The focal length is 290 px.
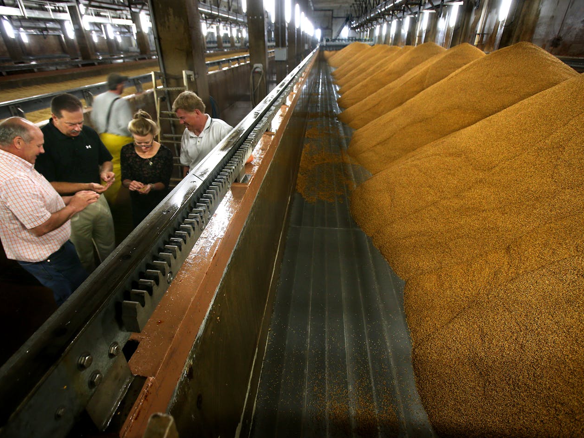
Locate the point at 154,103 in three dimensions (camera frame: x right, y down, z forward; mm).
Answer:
(-2308, -1954, 4938)

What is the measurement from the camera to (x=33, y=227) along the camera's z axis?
1.61 metres

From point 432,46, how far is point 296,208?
6824mm

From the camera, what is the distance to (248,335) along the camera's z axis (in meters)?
1.45

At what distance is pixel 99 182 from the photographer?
8.39 feet

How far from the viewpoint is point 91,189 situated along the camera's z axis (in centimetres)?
221

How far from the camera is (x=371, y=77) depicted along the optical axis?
7498 mm

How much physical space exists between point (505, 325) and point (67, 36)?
19210mm

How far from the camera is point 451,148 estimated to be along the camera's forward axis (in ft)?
9.47

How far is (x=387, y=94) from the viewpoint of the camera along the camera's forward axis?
18.7ft

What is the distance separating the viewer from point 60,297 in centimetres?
200

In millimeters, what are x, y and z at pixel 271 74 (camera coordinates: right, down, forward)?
(-1085, -7815, 15489)

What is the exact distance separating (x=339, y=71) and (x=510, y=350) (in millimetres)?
13889

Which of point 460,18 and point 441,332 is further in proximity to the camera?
point 460,18

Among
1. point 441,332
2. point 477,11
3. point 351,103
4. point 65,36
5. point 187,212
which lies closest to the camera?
point 187,212

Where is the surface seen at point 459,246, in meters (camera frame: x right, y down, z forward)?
(1.25, 0.21, 2.08)

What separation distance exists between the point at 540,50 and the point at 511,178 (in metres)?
2.82

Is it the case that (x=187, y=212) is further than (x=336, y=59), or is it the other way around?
(x=336, y=59)

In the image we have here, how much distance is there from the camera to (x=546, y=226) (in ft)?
5.86

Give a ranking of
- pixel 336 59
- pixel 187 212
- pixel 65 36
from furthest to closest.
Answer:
pixel 336 59 → pixel 65 36 → pixel 187 212

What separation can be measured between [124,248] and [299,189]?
2.76 m

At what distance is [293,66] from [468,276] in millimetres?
16358

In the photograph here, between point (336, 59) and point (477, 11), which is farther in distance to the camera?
point (336, 59)
